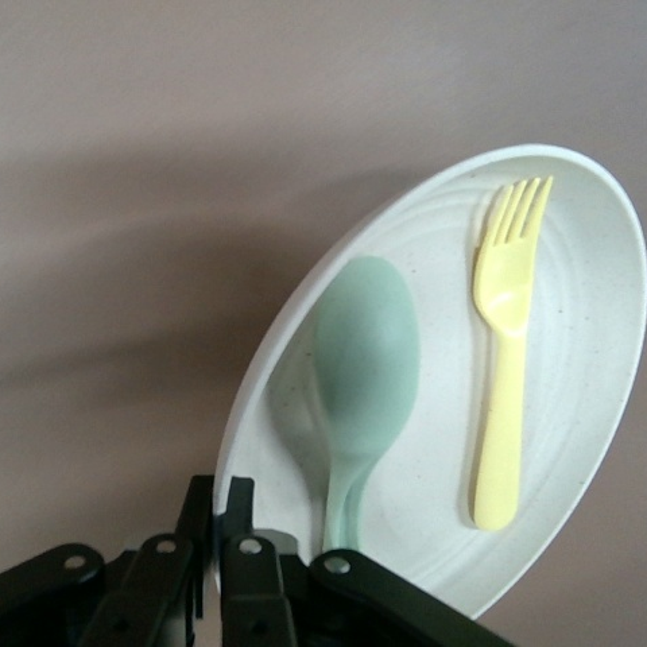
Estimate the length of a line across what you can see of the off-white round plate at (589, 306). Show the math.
Physical span: about 15.5 cm
Edge pixels: (361, 532), (567, 150)
Apparent span = sqrt((567 - 361)^2 + (532 - 150)^2) = 434 px
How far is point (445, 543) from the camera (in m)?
0.228
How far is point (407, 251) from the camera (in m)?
0.184
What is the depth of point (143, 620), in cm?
8.6
